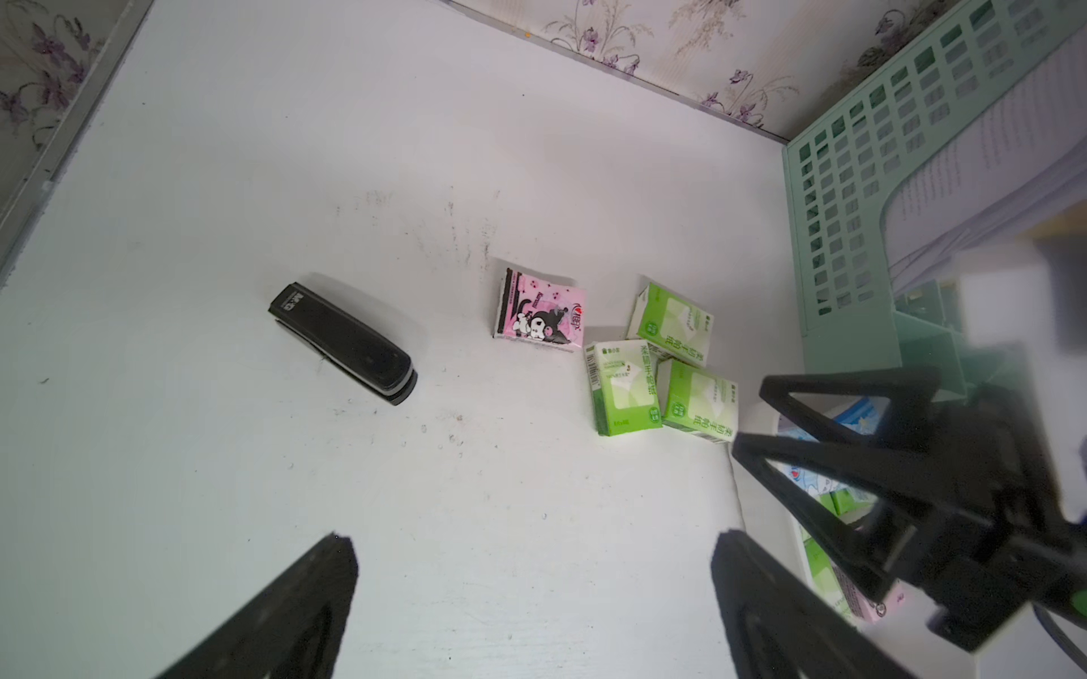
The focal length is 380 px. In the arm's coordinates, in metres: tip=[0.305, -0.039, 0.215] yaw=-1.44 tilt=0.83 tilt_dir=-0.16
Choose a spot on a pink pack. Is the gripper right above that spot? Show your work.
Pink pack: at (541, 307)
Going straight down, the gripper lands at: (451, 495)
Offset right in the picture ≈ 0.060 m
Offset up in the picture ≈ 0.136 m
Picture right, in the arm's axes = (cos(yaw), sin(yaw)) = (cos(-1.44), sin(-1.44)) = (0.130, -0.991)
Picture up, in the arm's axes = (-sin(yaw), cos(yaw)) = (0.991, 0.130)
Move = offset right × picture right + offset up × picture up = 0.060 × (0.130, -0.991) + 0.136 × (0.991, 0.130) = (0.143, -0.042) m
Target = tip + move = (0.305, -0.039) + (0.143, -0.042) = (0.448, -0.081) m
Length of the move = √(0.143² + (-0.042)²) = 0.149 m
Lined up (within 0.02 m)? 0.149 ≥ 0.02, so no
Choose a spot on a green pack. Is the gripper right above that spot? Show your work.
Green pack: at (620, 361)
Going straight down, the gripper lands at: (451, 495)
Offset right in the picture ≈ 0.131 m
Offset up in the picture ≈ 0.098 m
Picture right, in the arm's axes = (cos(yaw), sin(yaw)) = (cos(-1.44), sin(-1.44)) = (0.130, -0.991)
Picture up, in the arm's axes = (-sin(yaw), cos(yaw)) = (0.991, 0.130)
Move = offset right × picture right + offset up × picture up = 0.131 × (0.130, -0.991) + 0.098 × (0.991, 0.130) = (0.114, -0.117) m
Target = tip + move = (0.305, -0.039) + (0.114, -0.117) = (0.419, -0.156) m
Length of the move = √(0.114² + (-0.117)²) = 0.163 m
Lined up (within 0.02 m)? 0.163 ≥ 0.02, so no
